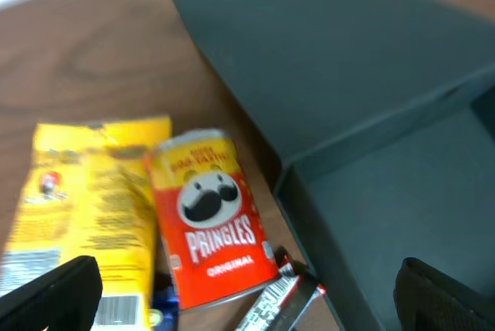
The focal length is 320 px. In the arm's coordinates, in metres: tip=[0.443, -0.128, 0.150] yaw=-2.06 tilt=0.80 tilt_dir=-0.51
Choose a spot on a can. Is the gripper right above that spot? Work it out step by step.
Can: at (221, 263)
Where the gripper would land: (239, 274)
Offset right in the image ≈ -0.010 m
Offset up in the image ≈ 0.006 m
Image right, in the arm's axes = (cos(yaw), sin(yaw)) = (cos(-2.06), sin(-2.06)) = (-0.470, -0.883)
Image up, in the arm's axes = (-sin(yaw), cos(yaw)) = (0.883, -0.470)
Move = offset right * image right + offset up * image up = -0.010 * (-0.470, -0.883) + 0.006 * (0.883, -0.470) = (0.010, 0.006) m
Target = tip + move = (0.443, -0.128) + (0.010, 0.006) = (0.453, -0.122) m
Length of the move = sqrt(0.010^2 + 0.006^2) = 0.012 m
Lined up (within 0.02 m)? 0.012 < 0.02, so yes
